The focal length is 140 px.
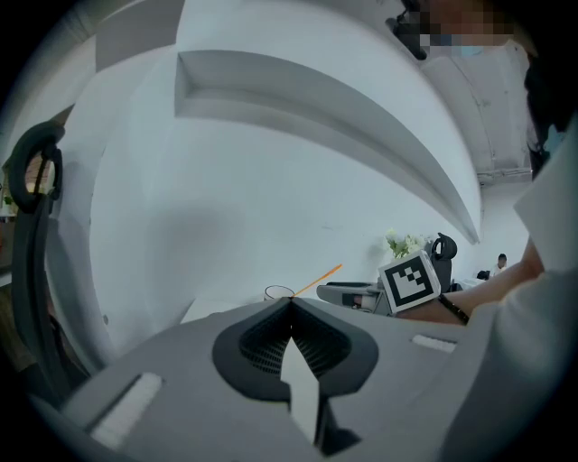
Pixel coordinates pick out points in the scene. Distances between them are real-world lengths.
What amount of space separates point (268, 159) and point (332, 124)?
0.30 m

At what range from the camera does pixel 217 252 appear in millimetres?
366

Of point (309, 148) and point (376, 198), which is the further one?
point (376, 198)

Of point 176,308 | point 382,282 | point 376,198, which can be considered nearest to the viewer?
point 382,282

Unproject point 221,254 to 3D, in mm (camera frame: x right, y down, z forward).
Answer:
(-196, 71, 369)

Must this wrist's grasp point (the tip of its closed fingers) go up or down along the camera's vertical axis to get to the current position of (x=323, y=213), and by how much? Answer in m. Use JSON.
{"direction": "up", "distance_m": 0.111}

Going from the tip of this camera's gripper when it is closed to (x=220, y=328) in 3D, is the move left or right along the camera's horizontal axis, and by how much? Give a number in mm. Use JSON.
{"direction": "left", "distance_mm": 44}

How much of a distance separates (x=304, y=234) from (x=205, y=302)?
14.79 inches

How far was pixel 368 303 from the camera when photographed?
0.18 metres

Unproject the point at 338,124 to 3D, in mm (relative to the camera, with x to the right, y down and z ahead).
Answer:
(192, -414, 437)

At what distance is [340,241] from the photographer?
0.47m

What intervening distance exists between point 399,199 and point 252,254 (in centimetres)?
70.2

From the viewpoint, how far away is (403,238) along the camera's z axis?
57.4cm

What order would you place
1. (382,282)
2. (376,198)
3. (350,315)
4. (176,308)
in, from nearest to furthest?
1. (350,315)
2. (382,282)
3. (176,308)
4. (376,198)

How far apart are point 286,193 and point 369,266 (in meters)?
0.45

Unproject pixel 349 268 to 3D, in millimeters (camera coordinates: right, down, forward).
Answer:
(231, 146, 490)

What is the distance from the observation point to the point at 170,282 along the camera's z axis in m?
0.33

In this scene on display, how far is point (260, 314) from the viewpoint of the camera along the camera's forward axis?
7.8cm

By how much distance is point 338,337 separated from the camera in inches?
2.24

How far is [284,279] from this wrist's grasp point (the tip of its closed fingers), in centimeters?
33.3

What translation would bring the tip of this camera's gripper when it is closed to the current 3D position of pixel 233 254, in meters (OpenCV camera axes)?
(-0.171, 0.018, 0.269)

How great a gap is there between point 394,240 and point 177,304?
791 mm

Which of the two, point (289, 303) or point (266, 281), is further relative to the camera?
point (266, 281)

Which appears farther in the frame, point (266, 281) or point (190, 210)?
point (266, 281)

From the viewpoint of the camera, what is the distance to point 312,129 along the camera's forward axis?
1.355ft

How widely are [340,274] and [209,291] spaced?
45.3 cm

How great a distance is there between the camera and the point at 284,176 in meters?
0.40
